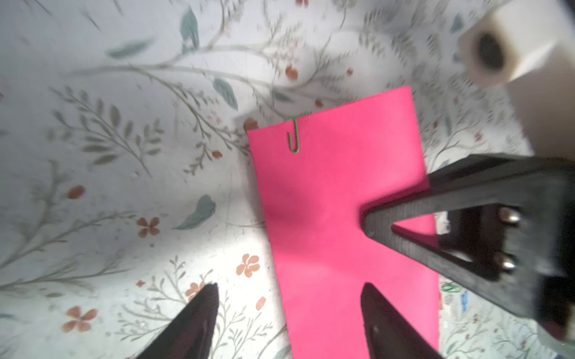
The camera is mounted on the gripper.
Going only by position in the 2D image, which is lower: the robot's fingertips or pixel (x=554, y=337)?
Pixel (x=554, y=337)
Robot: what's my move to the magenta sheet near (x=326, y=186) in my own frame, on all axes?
Right by 2.3 cm, up by 3.0 cm, forward by 4.3 cm
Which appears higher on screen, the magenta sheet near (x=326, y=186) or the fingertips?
The magenta sheet near (x=326, y=186)
